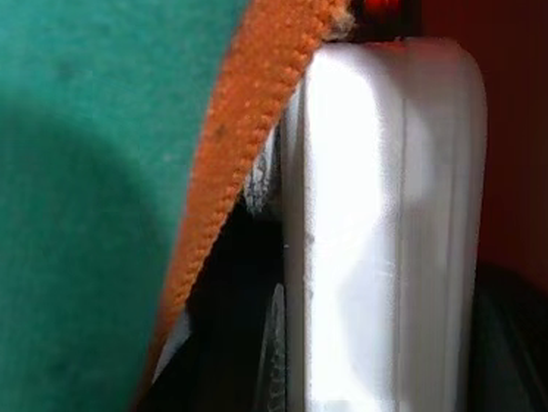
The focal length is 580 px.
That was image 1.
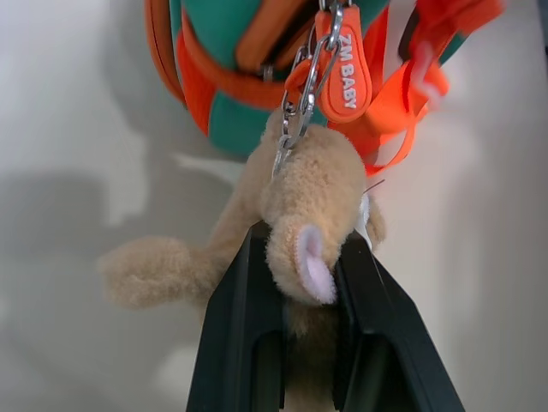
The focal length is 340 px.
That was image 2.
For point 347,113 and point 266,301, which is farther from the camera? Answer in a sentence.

Point 347,113, it's more distant.

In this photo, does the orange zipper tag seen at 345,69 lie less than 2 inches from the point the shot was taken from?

nope

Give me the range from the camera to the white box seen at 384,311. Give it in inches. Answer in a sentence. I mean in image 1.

It's roughly 2.9 inches from the lens.

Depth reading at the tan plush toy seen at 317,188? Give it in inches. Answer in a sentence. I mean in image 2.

The depth is 2.9 inches.

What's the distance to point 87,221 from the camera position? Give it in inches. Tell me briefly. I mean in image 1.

2.2 inches, roughly.

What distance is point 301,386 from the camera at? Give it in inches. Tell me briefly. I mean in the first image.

Roughly 3.0 inches from the viewpoint.

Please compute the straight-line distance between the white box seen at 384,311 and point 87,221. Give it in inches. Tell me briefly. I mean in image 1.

Close to 1.5 inches.

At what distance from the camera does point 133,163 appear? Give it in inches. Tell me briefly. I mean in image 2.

Estimated at 8.2 inches.

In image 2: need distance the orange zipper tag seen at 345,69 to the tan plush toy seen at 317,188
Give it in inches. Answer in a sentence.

The distance is about 1.3 inches.

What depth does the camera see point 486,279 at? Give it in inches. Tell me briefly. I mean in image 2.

Close to 7.7 inches.

